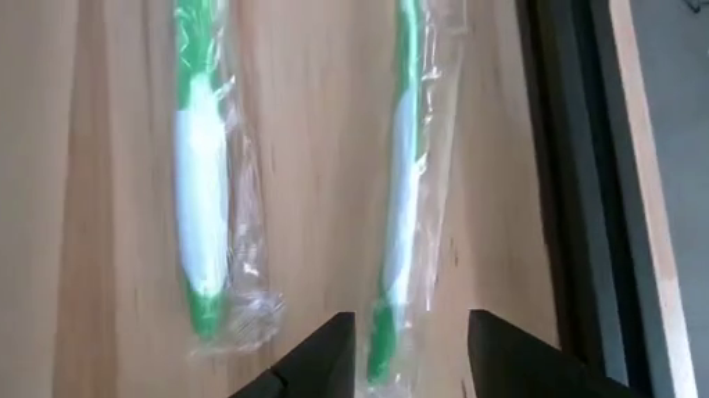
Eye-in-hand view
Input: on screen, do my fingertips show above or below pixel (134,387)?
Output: above
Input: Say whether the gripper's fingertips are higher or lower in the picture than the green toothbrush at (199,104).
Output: lower
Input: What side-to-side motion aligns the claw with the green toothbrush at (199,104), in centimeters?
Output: left by 6.3 cm
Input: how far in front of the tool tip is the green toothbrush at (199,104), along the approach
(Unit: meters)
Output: 0.044 m
